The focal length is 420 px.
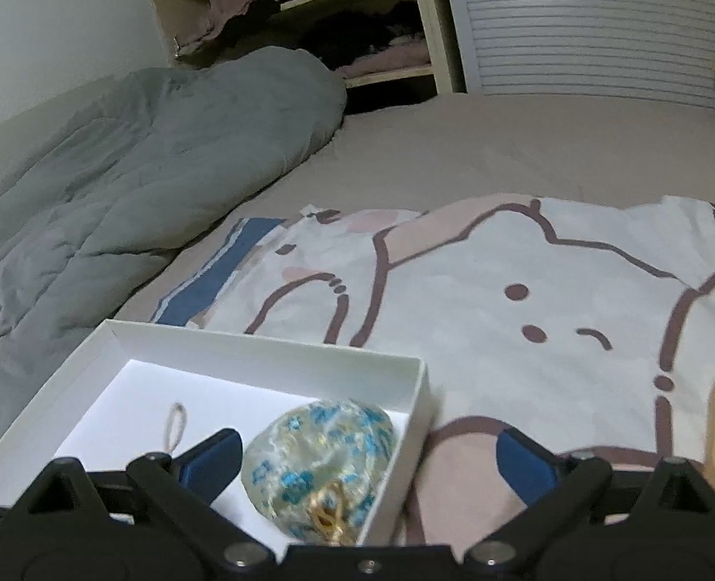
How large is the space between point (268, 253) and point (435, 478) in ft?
1.022

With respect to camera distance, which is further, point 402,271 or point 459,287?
point 402,271

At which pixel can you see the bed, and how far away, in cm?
(534, 139), 60.9 cm

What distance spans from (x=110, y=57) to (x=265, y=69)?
539mm

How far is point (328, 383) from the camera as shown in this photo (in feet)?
0.859

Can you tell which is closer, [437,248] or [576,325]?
[576,325]

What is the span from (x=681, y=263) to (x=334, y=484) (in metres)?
0.324

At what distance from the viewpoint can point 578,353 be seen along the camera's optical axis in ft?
0.802

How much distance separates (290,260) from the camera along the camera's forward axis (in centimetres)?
43.9

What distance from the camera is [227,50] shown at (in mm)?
1083

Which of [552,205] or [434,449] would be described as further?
[552,205]

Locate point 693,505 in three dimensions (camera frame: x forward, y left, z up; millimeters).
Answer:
(57, -68, -42)

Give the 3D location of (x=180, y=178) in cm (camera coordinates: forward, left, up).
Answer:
(62.1, 28.3, 18.4)

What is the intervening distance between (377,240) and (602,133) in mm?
461

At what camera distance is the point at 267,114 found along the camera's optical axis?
2.622 feet

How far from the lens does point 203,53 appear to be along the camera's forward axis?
3.635ft

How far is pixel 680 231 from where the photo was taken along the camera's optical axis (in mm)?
301

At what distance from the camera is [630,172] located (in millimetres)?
448

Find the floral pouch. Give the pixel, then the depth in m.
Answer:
(318, 462), 0.204 m
